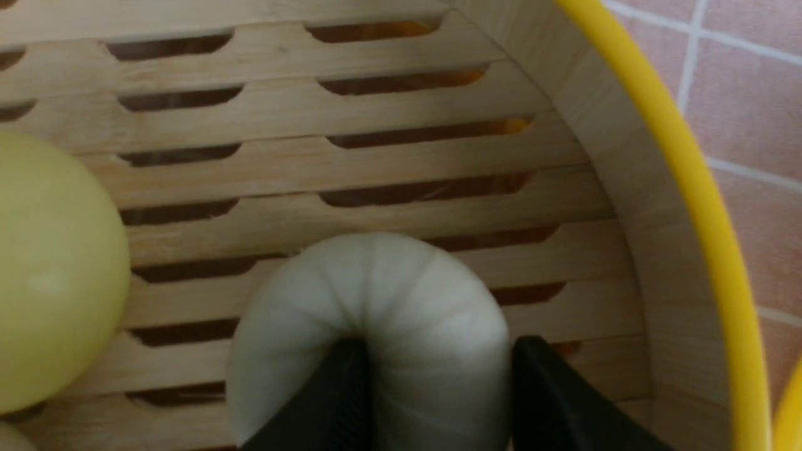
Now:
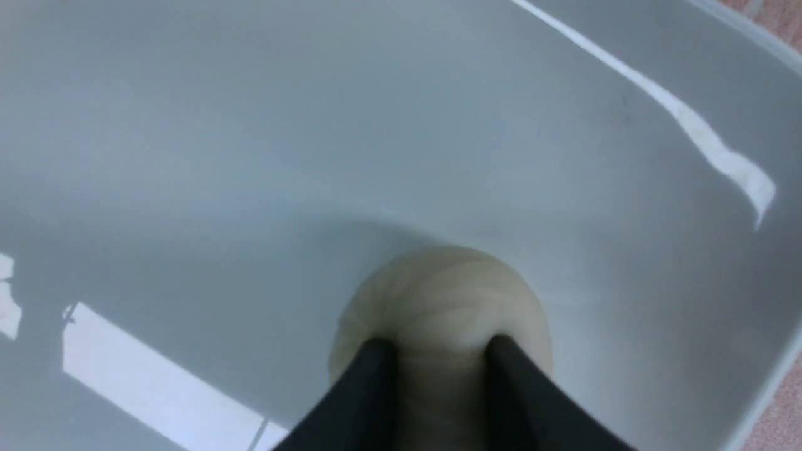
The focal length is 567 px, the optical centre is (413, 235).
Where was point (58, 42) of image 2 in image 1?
out of view
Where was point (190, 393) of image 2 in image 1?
out of view
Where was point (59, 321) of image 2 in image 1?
out of view
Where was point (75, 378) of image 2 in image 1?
out of view
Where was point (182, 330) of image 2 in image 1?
out of view
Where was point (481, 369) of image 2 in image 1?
on the gripper
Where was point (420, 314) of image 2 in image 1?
moved
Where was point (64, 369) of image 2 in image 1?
out of view
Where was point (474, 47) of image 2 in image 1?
out of view
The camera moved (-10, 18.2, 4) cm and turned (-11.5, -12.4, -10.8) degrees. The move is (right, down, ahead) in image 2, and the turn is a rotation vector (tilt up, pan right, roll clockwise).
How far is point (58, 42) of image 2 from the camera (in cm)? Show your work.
Match in image 1: out of view, so can't triangulate
Depth ≈ 17.5 cm
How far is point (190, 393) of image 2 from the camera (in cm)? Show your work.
Match in image 1: out of view, so can't triangulate
Depth ≈ 17.9 cm
